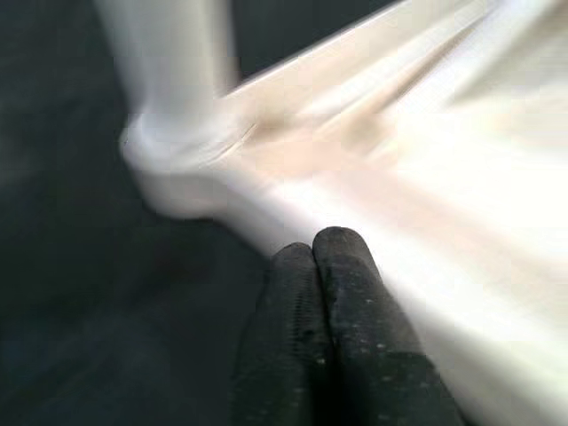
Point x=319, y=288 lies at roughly 0.07 m from the camera.
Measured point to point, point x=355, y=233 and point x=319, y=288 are 0.03 m apart.
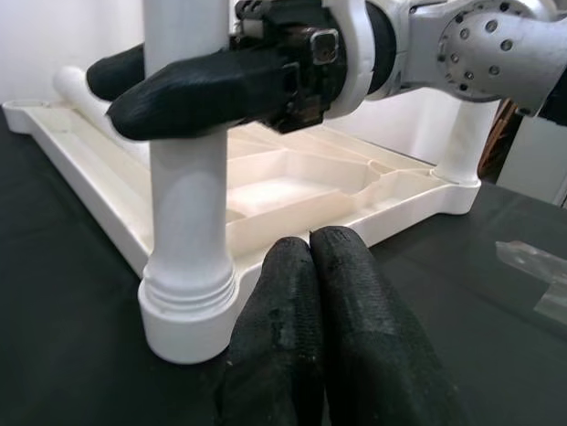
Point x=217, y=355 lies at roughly 0.19 m from the camera.
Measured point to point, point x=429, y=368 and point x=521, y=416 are 0.19 m apart.
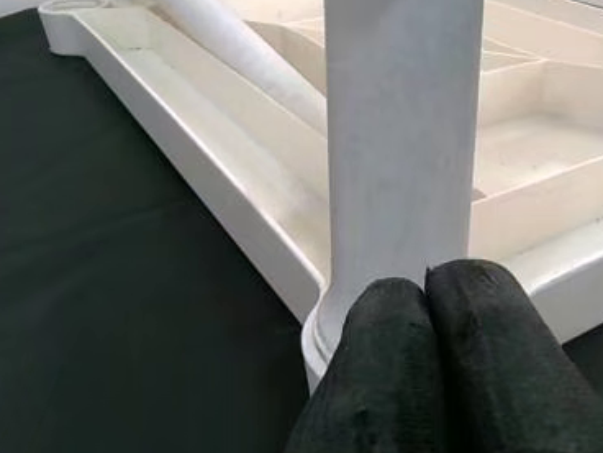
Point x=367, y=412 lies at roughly 0.06 m from the camera.
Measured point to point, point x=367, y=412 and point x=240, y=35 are 0.35 m apart.
